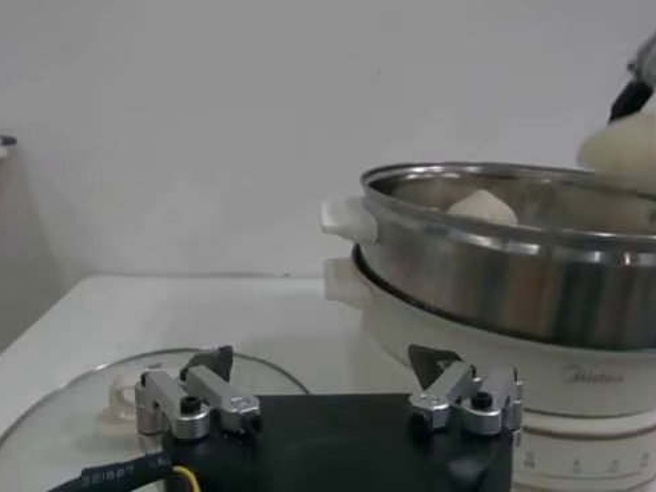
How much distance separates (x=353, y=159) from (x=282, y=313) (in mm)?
259

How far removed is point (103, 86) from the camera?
0.62m

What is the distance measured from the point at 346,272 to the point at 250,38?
0.40 m

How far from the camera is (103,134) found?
64.0 centimetres

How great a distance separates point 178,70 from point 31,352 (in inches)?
16.61

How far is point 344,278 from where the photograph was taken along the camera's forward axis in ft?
1.34

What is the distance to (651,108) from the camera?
2.255ft

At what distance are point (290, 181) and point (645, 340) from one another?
0.50m

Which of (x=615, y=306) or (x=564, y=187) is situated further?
(x=564, y=187)

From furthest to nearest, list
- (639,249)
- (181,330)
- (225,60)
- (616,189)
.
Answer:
1. (225,60)
2. (181,330)
3. (616,189)
4. (639,249)

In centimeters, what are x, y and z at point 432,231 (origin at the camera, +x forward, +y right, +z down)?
(30.4, 7.0, -0.9)

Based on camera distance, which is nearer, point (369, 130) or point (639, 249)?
point (639, 249)

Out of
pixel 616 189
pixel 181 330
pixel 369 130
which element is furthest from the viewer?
pixel 369 130

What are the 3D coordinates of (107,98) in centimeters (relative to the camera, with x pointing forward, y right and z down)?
(62.4, -32.5, -21.7)

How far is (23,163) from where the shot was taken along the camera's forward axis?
64.3cm

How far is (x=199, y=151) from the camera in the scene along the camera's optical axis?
2.164ft

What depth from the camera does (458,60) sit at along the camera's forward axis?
64.8cm

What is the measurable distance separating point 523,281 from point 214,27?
1.781 ft

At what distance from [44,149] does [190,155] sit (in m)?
0.22

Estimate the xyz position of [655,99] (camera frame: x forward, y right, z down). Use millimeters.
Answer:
(684, 486, -218)

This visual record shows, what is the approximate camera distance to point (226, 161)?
0.67 m

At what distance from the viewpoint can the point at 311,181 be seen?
27.11 inches

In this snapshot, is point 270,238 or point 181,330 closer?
point 181,330
